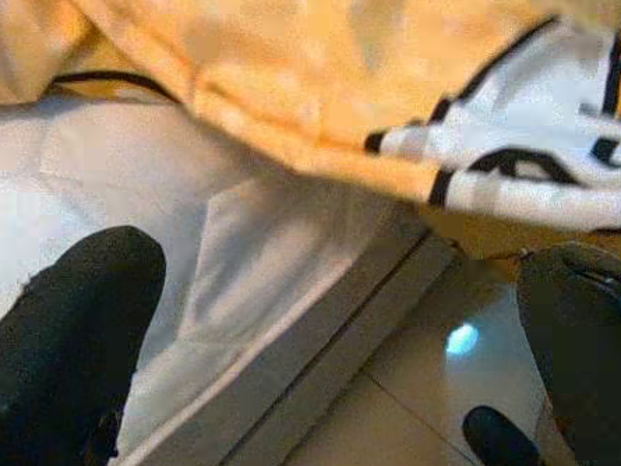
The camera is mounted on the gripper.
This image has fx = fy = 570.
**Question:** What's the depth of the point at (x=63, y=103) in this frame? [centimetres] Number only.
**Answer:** 29.7

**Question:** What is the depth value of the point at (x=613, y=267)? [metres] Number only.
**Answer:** 0.087

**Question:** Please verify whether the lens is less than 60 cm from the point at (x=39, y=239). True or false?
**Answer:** True

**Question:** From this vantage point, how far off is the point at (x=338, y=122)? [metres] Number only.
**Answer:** 0.230

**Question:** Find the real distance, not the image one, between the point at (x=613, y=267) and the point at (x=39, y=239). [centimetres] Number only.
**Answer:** 26.5

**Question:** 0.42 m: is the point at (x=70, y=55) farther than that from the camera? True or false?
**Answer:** False

